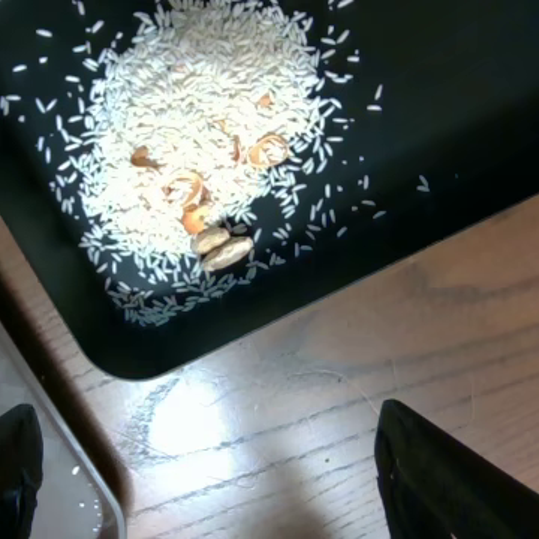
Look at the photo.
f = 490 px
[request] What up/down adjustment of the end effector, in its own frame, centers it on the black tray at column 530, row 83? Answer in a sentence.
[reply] It's 57 mm up.
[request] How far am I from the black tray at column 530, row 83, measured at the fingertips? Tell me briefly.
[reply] 228 mm, roughly.
